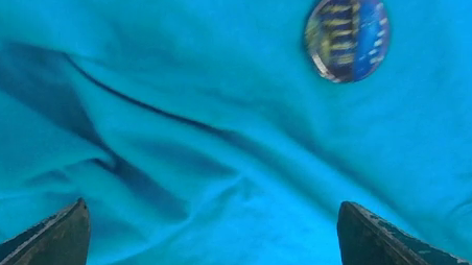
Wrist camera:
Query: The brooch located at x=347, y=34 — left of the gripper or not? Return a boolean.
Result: false
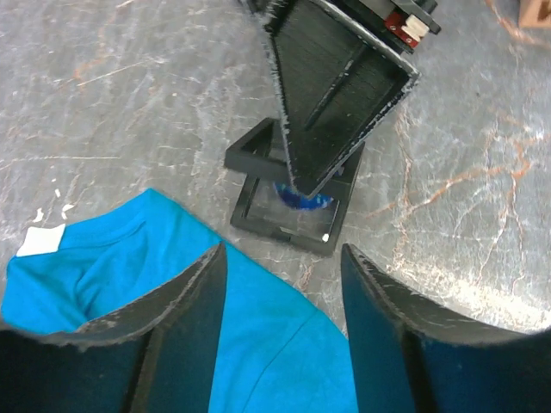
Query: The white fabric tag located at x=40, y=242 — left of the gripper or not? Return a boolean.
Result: true
